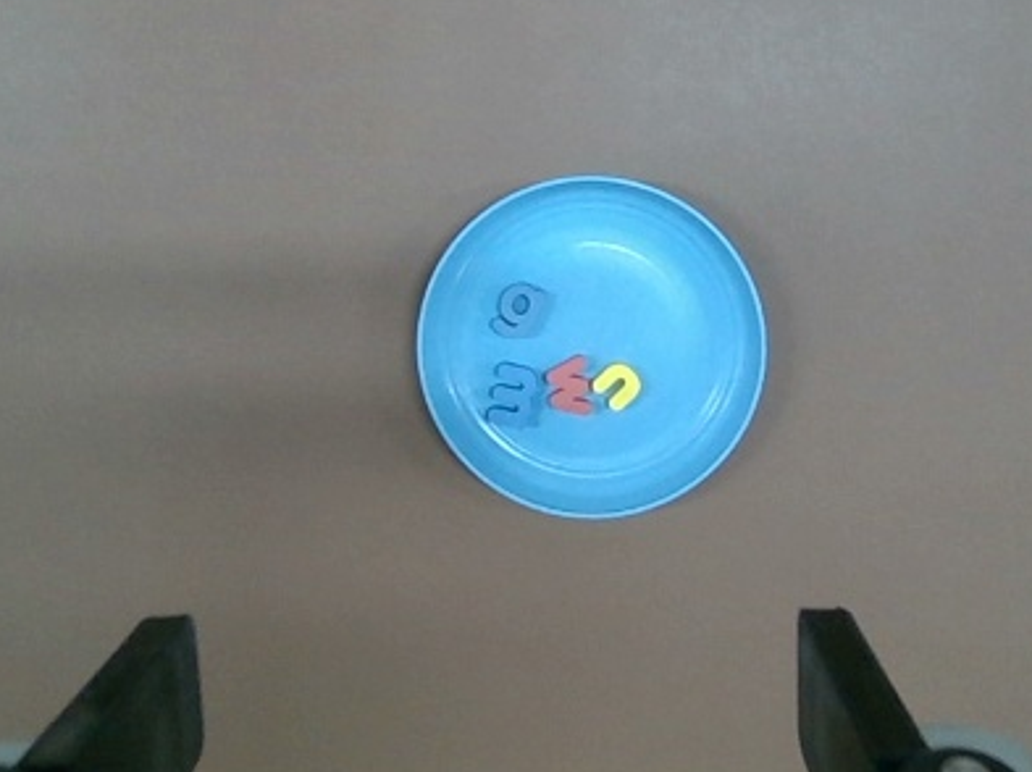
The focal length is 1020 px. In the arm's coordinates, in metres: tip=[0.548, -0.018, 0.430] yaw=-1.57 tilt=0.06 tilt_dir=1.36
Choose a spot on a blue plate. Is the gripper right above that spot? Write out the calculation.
Blue plate: pixel (594, 324)
Spot straight below the gripper: (585, 283)
Error right in the picture ≈ 0.005 m
Error up in the picture ≈ -0.024 m
Picture right, in the arm's axes = (cos(yaw), sin(yaw)) = (cos(-1.57), sin(-1.57)) = (0.001, -1.000)
Picture up, in the arm's axes = (-sin(yaw), cos(yaw)) = (1.000, 0.001)
Move = error right · picture right + error up · picture up = 0.005 · (0.001, -1.000) + (-0.024) · (1.000, 0.001) = (-0.024, -0.005) m
Target = tip + move = (0.548, -0.018) + (-0.024, -0.005) = (0.524, -0.023) m
Distance to move = √((-0.024)² + (-0.005)²) = 0.025 m
Lined up (within 0.02 m)? 0.025 ≥ 0.02, so no
